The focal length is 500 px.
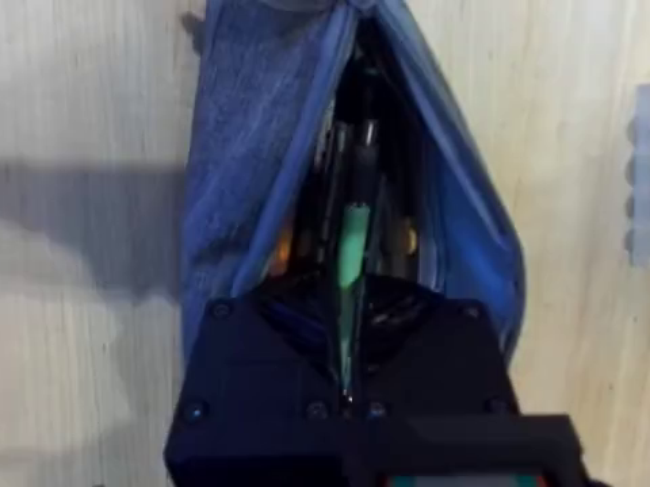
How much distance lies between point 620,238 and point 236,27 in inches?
11.78

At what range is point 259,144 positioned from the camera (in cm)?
17.9

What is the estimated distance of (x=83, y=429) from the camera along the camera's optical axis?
23.3 centimetres

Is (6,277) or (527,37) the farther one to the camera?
(527,37)

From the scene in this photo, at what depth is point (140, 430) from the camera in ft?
0.80

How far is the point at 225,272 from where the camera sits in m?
0.18

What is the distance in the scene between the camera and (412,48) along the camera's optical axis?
166 mm

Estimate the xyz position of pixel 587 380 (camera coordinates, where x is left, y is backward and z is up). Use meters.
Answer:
(-0.192, -0.359, -0.101)

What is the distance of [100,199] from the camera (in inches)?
8.56

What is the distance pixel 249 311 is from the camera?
0.17 metres

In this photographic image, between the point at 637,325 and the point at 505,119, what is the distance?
20.4 cm

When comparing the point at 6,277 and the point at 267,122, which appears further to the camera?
the point at 6,277

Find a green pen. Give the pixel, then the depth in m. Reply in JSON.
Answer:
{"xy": [350, 250], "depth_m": 0.177}

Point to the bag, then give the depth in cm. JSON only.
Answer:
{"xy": [243, 163], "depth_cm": 19.1}

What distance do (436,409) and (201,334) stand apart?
77 mm

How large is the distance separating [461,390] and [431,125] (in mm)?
89

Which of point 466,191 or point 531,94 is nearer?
point 466,191

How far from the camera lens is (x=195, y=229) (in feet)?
0.61

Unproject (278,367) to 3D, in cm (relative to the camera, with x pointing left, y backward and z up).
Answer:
(1.4, -14.7, -3.6)
